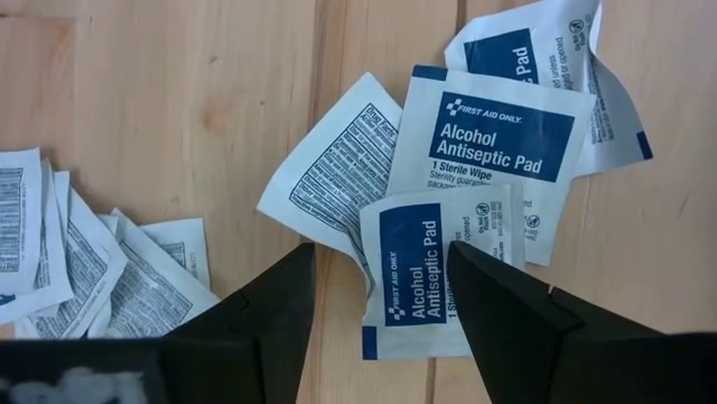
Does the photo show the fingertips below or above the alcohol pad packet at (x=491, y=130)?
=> below
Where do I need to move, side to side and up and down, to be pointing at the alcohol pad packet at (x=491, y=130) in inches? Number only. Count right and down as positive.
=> +1.1, -1.5
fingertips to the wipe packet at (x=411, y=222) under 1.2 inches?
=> yes
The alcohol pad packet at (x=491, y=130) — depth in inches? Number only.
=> 4.1
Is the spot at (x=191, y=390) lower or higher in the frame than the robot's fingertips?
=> lower
